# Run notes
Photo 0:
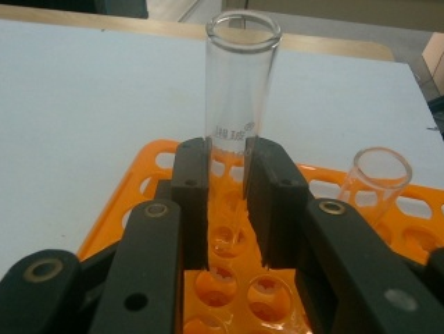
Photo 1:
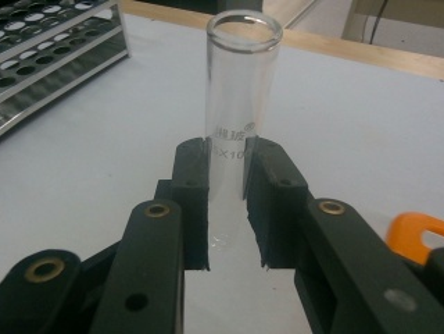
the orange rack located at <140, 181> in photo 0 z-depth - 17cm
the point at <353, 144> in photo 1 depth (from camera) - 28cm
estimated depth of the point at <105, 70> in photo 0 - 34cm
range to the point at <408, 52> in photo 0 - 192cm
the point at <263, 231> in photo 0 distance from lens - 9cm
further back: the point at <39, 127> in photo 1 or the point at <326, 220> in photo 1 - the point at <39, 127> in photo 1
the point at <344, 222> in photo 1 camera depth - 7cm
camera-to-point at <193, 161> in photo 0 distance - 9cm
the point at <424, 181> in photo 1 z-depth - 25cm
